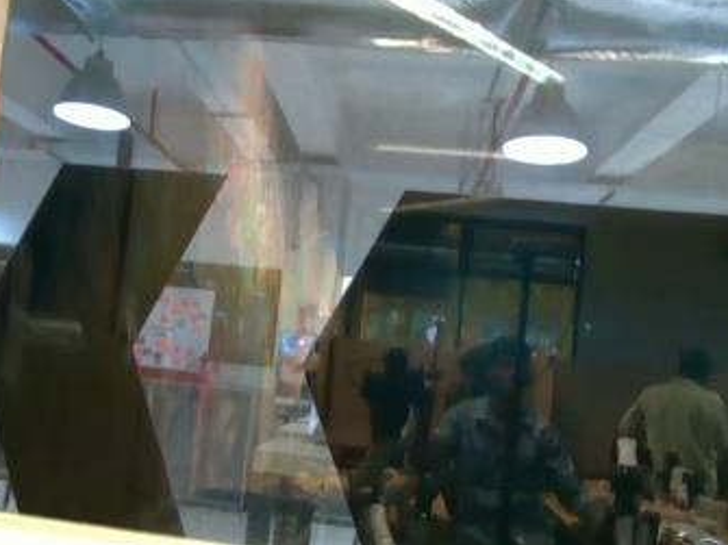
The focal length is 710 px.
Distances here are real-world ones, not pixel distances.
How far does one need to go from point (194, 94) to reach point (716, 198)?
590 millimetres

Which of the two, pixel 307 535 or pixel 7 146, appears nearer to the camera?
pixel 307 535

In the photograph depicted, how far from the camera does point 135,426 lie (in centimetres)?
78.2

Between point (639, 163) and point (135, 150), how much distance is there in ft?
1.86

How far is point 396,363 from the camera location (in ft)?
2.57

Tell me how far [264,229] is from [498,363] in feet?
0.99

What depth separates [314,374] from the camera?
0.78 meters

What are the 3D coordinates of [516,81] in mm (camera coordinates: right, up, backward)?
(165, 210, -809)

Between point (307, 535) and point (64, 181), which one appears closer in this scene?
point (307, 535)

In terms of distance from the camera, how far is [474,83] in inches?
31.91

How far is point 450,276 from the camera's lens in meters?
0.79

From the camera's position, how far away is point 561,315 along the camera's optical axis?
786 millimetres

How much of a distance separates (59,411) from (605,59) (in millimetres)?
732

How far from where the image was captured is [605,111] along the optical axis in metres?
0.81

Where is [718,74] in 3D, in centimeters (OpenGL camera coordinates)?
(38.0, 21.3, -80.7)

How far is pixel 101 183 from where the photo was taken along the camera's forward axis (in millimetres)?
816

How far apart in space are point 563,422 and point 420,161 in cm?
32.5

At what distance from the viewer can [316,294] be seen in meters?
0.79

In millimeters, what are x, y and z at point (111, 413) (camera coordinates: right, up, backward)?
(-292, -163, -785)

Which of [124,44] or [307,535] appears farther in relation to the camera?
[124,44]

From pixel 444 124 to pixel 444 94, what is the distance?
0.03m
